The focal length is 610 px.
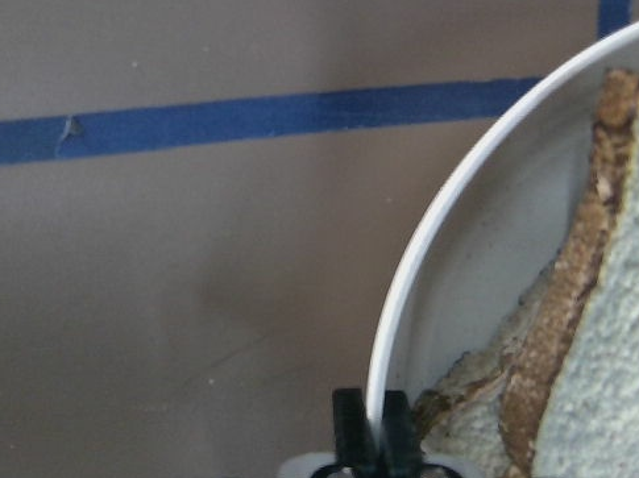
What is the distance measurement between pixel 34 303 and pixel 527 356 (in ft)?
0.391

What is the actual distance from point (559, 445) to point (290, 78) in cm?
10.7

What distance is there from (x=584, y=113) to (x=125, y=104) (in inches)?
4.35

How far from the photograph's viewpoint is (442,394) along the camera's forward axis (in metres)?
0.163

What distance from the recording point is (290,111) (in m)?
0.147

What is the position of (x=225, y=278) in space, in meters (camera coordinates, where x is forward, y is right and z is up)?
(0.156, -0.024, -0.010)

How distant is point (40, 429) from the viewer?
157 millimetres

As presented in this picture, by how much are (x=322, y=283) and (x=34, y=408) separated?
79 millimetres

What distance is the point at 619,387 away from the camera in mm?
141

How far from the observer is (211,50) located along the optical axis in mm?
140

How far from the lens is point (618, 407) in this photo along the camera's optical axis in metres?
0.142

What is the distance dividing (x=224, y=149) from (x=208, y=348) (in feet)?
0.171

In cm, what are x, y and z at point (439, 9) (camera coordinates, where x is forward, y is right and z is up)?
(14.8, 3.0, 5.6)

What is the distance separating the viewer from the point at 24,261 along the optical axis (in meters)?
0.145

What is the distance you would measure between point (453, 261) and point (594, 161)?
4.2 centimetres

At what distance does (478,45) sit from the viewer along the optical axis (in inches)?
6.01

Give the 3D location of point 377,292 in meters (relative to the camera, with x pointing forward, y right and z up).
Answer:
(0.166, 0.016, -0.015)

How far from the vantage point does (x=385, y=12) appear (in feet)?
0.478

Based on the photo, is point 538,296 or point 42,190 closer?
point 42,190
